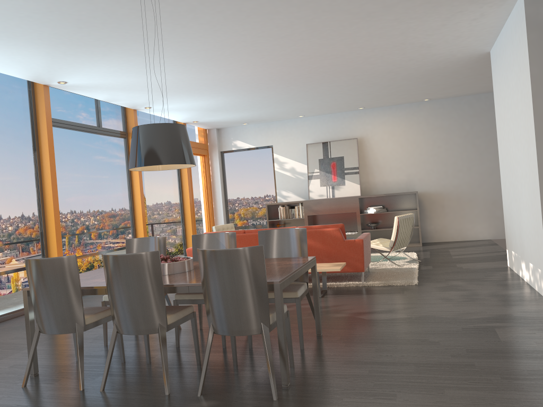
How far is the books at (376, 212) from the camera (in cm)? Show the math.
Opposite edges: (364, 212), (387, 211)
Real span ≈ 50.9 cm
Apparent span = √((387 − 364)² + (212 − 211)²) = 23 px
Focal length ≈ 470 px
Depth = focal length × real span ÷ apparent span = 470 × 50.9 ÷ 23 = 1040.1 cm
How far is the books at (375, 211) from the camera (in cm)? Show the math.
Opposite edges: (366, 210), (387, 210)
Real span ≈ 45.9 cm
Apparent span = 387 − 366 = 21 px
Depth = focal length × real span ÷ apparent span = 470 × 45.9 ÷ 21 = 1027.3 cm
